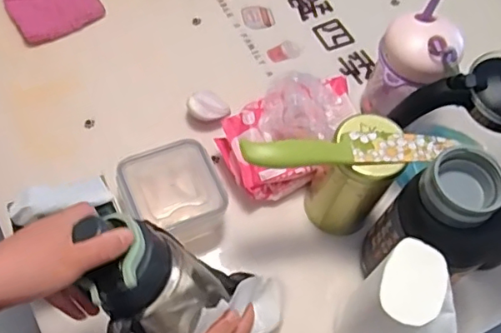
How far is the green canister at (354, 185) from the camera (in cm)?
64.3
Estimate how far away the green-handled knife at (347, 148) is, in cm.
57.1
